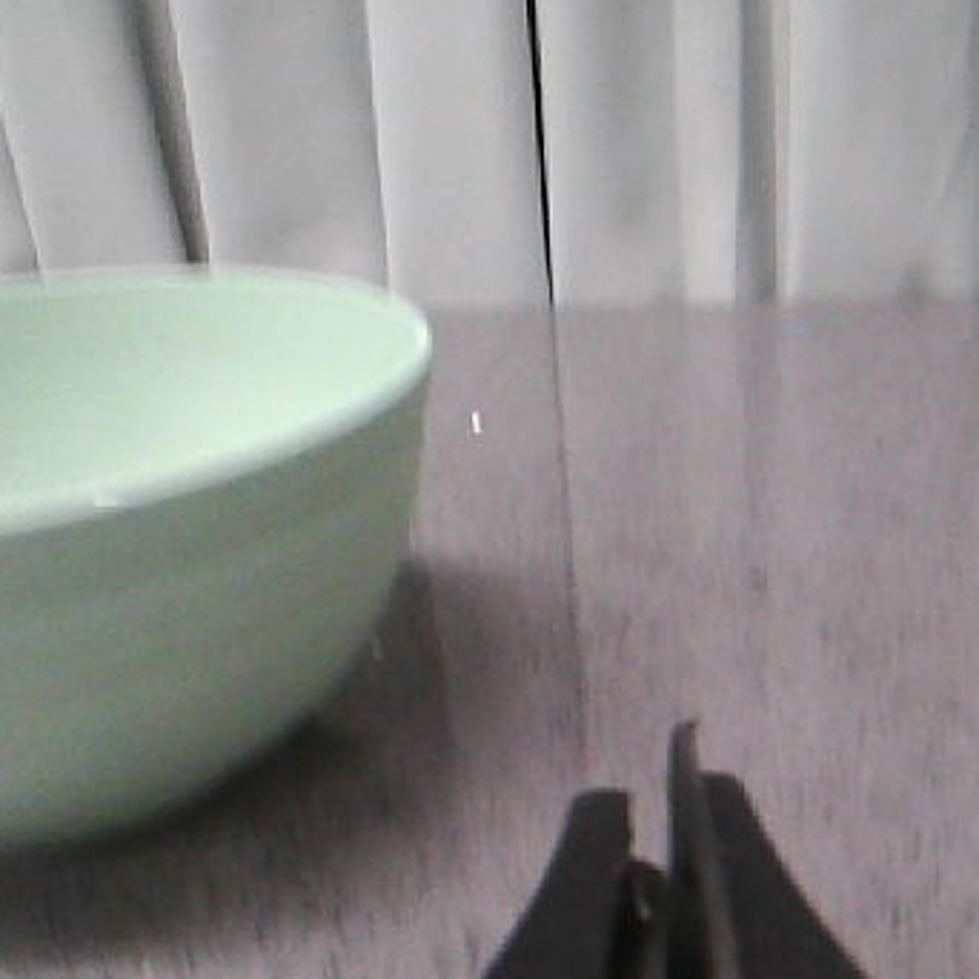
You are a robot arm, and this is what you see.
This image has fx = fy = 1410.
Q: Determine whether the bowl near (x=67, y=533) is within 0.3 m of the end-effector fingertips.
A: yep
